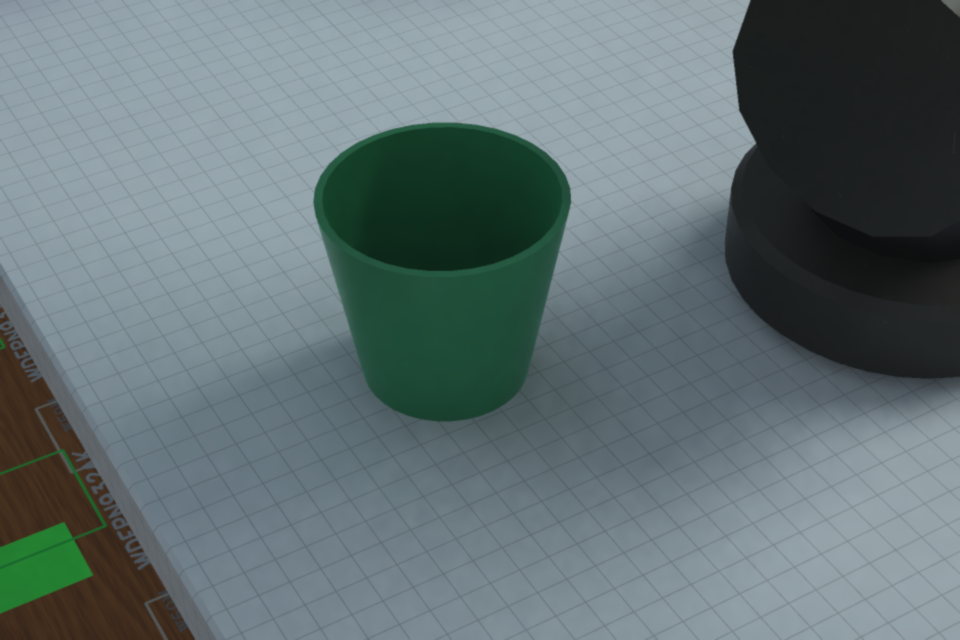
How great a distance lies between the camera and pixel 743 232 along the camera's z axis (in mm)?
647

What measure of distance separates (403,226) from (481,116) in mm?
141

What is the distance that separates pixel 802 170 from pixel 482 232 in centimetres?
11.8

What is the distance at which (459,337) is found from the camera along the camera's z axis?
22.79 inches

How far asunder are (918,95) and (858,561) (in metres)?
0.153

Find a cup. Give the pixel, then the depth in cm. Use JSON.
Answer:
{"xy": [443, 224], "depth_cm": 63.8}

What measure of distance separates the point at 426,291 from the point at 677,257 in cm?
15.8

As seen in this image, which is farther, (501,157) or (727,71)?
(727,71)

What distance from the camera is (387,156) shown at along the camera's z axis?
2.027 feet

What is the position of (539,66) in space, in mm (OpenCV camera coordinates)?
(27, -116, 791)

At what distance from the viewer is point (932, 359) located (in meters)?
0.620

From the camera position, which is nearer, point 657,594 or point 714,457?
point 657,594

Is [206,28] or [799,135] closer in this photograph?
[799,135]

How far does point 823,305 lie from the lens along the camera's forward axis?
24.44 inches

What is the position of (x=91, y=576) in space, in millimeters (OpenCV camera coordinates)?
(-363, 240, 1612)

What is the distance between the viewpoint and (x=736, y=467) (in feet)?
1.959

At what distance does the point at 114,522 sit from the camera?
1.663m

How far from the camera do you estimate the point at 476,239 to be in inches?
25.16
